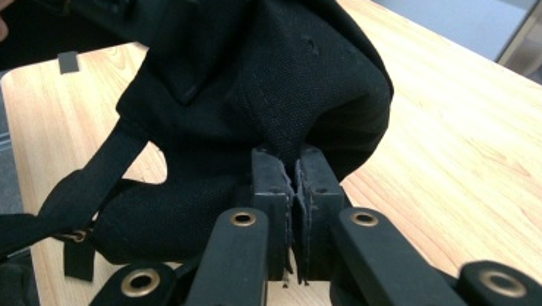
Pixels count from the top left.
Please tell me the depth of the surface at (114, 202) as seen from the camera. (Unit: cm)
I'd say 13.3 cm.
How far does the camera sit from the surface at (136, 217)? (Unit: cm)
Approximately 12.7 cm.
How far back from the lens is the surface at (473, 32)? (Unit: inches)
Somewhere near 49.3 in.
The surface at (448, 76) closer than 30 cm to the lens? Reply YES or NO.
NO.
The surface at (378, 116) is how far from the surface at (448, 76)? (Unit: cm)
Around 36.7 cm, point to point.
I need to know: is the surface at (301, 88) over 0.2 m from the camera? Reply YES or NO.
NO.
